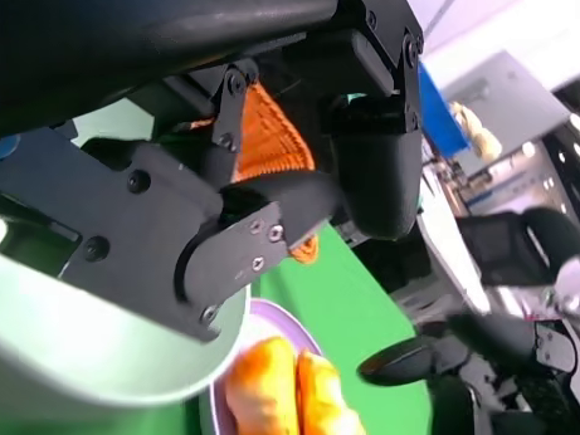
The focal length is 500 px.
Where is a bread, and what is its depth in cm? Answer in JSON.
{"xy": [261, 380], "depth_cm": 35.0}
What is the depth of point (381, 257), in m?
1.651
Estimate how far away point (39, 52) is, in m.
0.064
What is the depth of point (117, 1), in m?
0.069
